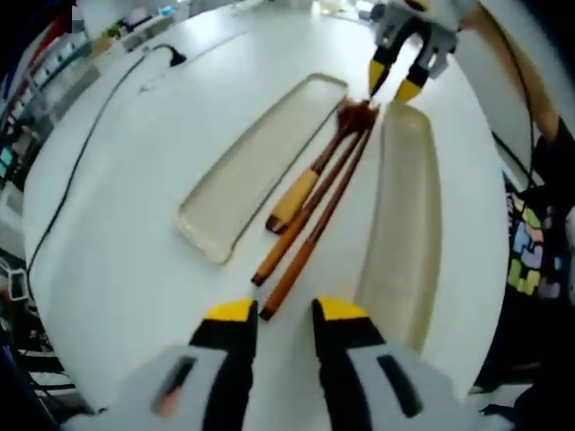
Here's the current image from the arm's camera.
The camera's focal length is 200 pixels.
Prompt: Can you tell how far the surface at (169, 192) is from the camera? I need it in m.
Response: 0.154 m

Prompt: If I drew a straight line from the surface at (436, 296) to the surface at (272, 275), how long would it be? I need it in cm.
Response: 13.1 cm

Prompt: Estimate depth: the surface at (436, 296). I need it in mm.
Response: 118 mm

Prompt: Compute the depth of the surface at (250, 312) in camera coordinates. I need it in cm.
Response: 9.1 cm

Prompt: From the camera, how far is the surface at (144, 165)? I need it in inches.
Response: 6.6 in

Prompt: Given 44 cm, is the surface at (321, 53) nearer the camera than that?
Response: yes

